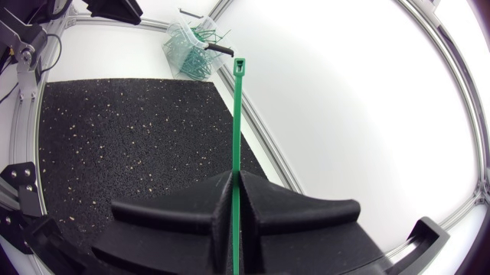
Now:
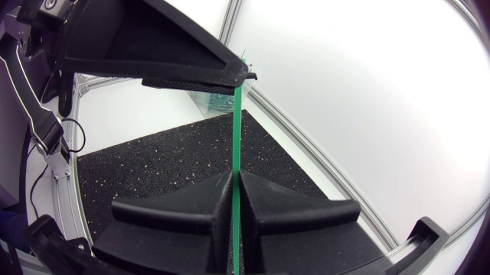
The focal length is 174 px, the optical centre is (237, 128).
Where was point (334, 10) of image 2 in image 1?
[325, 21]
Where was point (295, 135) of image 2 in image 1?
[252, 119]
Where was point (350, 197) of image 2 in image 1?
[291, 189]
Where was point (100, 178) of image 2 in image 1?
[63, 107]
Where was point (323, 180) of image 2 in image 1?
[268, 166]
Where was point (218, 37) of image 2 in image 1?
[209, 11]
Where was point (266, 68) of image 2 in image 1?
[244, 54]
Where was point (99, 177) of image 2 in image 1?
[61, 106]
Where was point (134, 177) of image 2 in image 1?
[95, 113]
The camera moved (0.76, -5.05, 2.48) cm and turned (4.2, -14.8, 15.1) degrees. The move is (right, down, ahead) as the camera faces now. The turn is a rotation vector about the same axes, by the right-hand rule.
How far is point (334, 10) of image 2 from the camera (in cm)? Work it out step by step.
Same point in image 1: (325, 21)
Lens distortion: too large to triangulate
Estimated depth ≈ 38.4 cm
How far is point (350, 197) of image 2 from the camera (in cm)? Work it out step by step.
Same point in image 1: (291, 189)
Lens distortion: too large to triangulate
Estimated depth ≈ 47.3 cm
